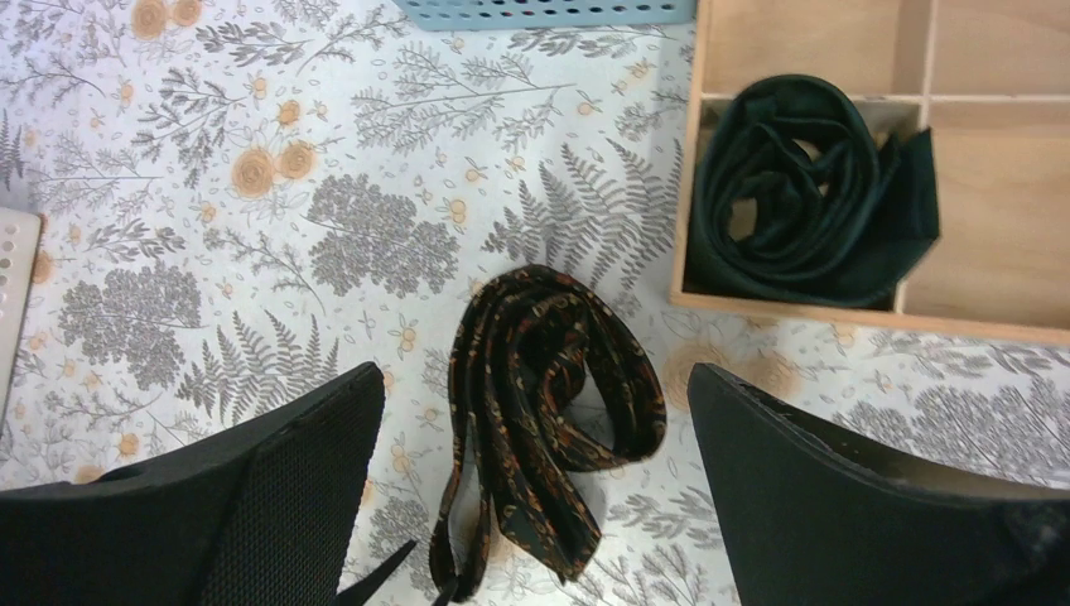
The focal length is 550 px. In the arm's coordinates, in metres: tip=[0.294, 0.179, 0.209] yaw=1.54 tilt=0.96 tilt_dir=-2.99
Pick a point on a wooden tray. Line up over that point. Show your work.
Wooden tray: pixel (949, 63)
Going straight down, the gripper lands at: (619, 358)
Gap right in the picture ≈ 0.186 m
Gap up in the picture ≈ 0.164 m
Picture right, in the arm's axes = (cos(yaw), sin(yaw)) = (cos(1.54), sin(1.54)) = (0.031, 1.000)
Picture up, in the arm's axes = (-sin(yaw), cos(yaw)) = (-1.000, 0.031)
Move = gap right * picture right + gap up * picture up = 0.186 * (0.031, 1.000) + 0.164 * (-1.000, 0.031) = (-0.158, 0.191) m
New position = tip + move = (0.294, 0.179) + (-0.158, 0.191) = (0.136, 0.370) m
Distance to move = sqrt((-0.158)^2 + 0.191^2) = 0.248 m
Already lined up (within 0.02 m)? 0.248 >= 0.02, so no
